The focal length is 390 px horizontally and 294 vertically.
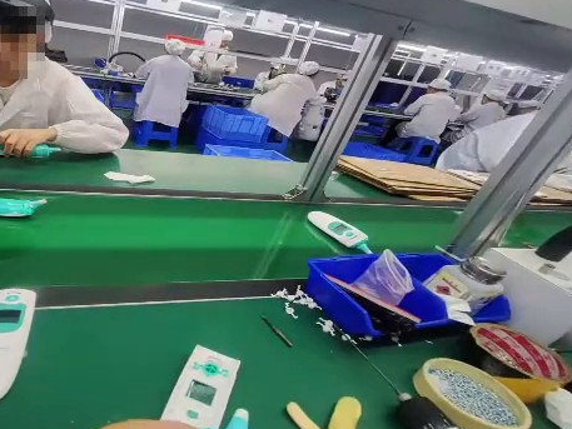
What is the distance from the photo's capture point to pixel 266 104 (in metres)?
3.716

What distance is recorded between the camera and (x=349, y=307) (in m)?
0.457

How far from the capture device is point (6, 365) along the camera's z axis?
27.4 centimetres

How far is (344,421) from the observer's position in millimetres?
356

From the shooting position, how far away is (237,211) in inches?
32.50

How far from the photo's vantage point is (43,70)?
2.490 feet

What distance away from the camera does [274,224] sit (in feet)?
2.971

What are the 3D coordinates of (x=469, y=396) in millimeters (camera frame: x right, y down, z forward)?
(160, 225, 452)

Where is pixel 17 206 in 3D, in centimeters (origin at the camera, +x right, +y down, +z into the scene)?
(-38.5, -1.0, 48.4)

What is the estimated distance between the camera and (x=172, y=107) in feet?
10.317

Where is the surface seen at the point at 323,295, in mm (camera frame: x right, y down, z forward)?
(38, 129, 513)

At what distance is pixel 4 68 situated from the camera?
650 mm
